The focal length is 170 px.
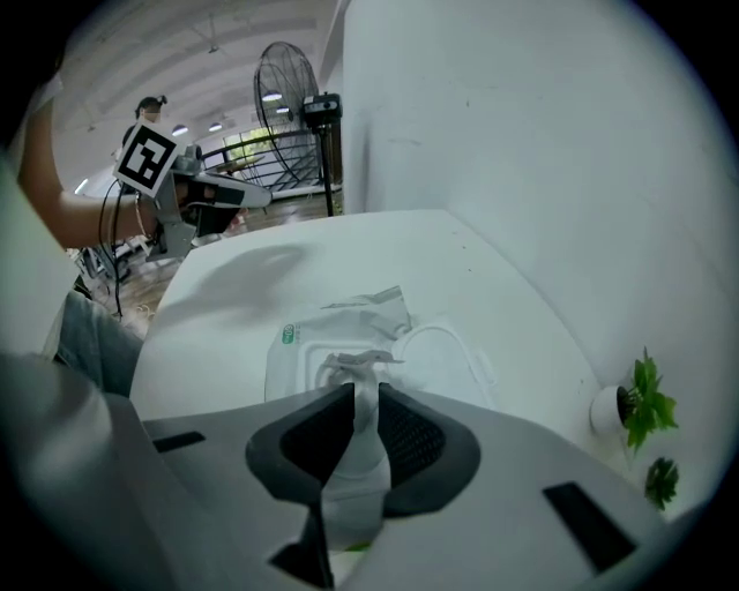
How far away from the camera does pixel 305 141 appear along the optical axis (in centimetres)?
184.3

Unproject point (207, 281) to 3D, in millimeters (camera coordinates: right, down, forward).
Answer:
(-250, -28, 211)

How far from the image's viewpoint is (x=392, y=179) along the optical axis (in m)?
0.61

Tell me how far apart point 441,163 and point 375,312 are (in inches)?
17.09

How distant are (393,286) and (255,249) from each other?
0.23 metres

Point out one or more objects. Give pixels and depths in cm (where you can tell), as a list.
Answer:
- pack [303,346]: 12.7 cm
- wipe [364,404]

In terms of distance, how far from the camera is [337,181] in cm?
226.5

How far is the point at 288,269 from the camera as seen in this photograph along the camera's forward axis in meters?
0.23

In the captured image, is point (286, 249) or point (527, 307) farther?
point (286, 249)

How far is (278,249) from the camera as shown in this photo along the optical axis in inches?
10.06

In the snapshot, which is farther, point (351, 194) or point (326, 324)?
point (351, 194)

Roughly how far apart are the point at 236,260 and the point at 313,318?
0.716ft

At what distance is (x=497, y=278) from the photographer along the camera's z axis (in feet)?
0.74

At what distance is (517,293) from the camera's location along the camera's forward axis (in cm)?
20.9

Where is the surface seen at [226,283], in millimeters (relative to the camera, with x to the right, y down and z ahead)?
(-204, -22, 208)

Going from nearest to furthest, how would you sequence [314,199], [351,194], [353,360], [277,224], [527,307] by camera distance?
1. [353,360]
2. [527,307]
3. [351,194]
4. [277,224]
5. [314,199]

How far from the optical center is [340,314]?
138 millimetres

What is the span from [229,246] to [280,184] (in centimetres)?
281.0
